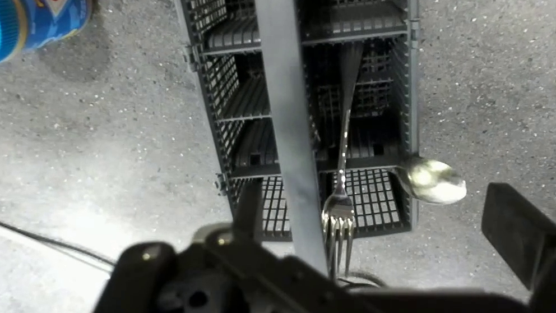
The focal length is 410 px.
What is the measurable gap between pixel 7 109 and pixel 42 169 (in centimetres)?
7.6

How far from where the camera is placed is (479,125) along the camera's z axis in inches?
15.81

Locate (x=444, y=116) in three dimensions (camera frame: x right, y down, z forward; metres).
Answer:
(0.166, -0.039, 0.402)

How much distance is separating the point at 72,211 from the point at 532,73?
1.744 ft

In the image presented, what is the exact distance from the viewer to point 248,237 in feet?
0.382

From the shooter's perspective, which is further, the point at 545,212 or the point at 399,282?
the point at 399,282

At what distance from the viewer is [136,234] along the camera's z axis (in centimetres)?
52.4

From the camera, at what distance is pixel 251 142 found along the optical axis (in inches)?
14.38

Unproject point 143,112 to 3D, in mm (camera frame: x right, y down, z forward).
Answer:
(-142, -47, 443)

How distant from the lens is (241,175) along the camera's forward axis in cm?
33.3

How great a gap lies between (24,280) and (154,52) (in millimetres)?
399

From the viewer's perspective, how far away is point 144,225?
515 mm

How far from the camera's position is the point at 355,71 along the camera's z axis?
33.7cm

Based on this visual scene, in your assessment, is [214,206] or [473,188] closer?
[473,188]

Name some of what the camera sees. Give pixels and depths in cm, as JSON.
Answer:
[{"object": "blue-lidded jar", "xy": [45, 0], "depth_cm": 32.4}, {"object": "fork", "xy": [339, 208], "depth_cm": 29.2}, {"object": "spoon", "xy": [434, 180], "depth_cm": 27.7}]

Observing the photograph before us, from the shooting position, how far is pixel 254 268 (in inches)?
3.82

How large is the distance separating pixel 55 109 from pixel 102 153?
0.067 m

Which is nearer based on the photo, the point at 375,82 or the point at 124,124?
the point at 375,82
